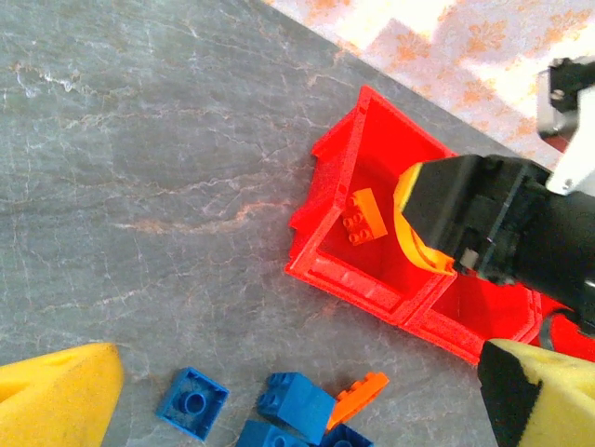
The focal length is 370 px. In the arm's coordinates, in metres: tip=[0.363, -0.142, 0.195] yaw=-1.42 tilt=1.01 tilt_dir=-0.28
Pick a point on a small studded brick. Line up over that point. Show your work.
Small studded brick: pixel (364, 217)
Spot straight below the gripper: (145, 378)
Gap right in the image ≈ 0.165 m
Gap up in the image ≈ 0.139 m
Image right, in the arm's axes = (cos(yaw), sin(yaw)) = (cos(-1.42), sin(-1.42)) = (0.150, -0.989)
Image up, in the arm's axes = (-sin(yaw), cos(yaw)) = (0.989, 0.150)
Move = gap right · image right + gap up · image up = 0.165 · (0.150, -0.989) + 0.139 · (0.989, 0.150) = (0.162, -0.142) m
New position = tip + move = (0.363, -0.142) + (0.162, -0.142) = (0.525, -0.284) m
Distance to move = √(0.162² + (-0.142)²) = 0.215 m
Lined up before the move (within 0.02 m)? 0.215 ≥ 0.02, so no
